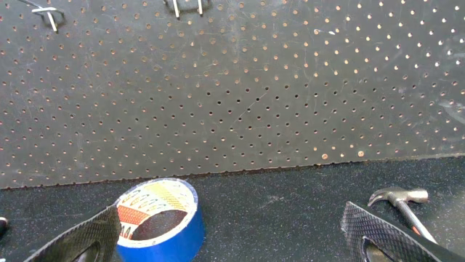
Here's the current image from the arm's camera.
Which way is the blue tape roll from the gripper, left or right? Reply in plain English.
From what I can see, left.
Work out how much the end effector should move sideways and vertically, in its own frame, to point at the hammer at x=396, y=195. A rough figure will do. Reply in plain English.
Move the gripper 19 cm right and 12 cm down.
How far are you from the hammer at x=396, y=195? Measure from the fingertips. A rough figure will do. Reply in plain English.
It measures 26 cm.
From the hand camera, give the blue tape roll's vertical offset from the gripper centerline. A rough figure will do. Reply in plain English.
Estimate: 12 cm down.
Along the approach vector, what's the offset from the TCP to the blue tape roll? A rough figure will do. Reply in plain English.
7 cm along the approach axis.
